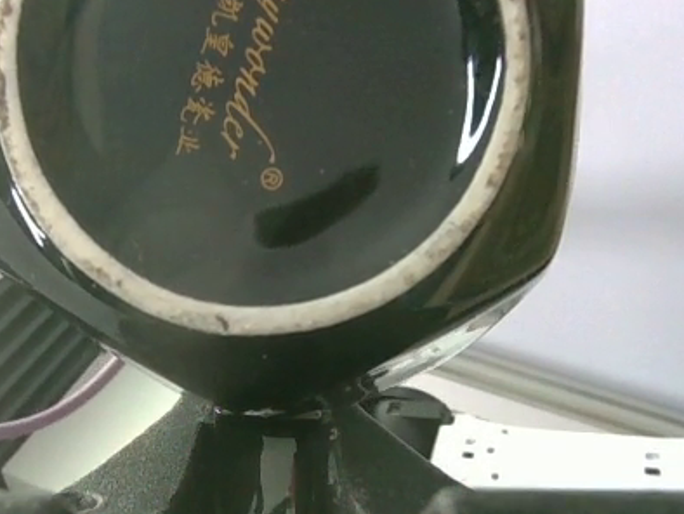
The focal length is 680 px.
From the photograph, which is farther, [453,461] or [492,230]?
[453,461]

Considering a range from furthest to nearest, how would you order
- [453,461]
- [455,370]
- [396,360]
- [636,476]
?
1. [455,370]
2. [453,461]
3. [636,476]
4. [396,360]

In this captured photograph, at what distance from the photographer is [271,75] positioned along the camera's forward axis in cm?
9.4

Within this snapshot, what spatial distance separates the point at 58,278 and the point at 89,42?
3.3 cm

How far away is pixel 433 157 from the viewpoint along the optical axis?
3.67 inches

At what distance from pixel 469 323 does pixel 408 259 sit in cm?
1.4

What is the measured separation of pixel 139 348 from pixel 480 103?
5.5 cm

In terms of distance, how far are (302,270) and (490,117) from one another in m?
0.031

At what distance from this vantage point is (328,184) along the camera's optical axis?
0.093 m

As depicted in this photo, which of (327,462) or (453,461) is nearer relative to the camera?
(327,462)

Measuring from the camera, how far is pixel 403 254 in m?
0.091

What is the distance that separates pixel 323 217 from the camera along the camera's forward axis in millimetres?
93

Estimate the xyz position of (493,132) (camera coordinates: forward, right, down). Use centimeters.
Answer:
(9.1, 1.9, -1.6)

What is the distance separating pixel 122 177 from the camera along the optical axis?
0.092 m

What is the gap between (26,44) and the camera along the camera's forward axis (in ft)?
0.287

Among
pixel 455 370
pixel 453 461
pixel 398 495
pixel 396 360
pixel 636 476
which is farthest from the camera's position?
pixel 455 370

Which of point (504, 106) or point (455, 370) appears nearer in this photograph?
point (504, 106)

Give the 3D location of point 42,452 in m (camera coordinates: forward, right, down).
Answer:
(2.982, -1.384, 0.903)

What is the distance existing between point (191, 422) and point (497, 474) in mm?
354

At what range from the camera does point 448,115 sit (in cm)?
9.3

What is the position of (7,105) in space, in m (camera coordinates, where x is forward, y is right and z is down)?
(0.087, -0.044, -0.020)

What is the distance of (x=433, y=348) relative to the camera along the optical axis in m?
0.099
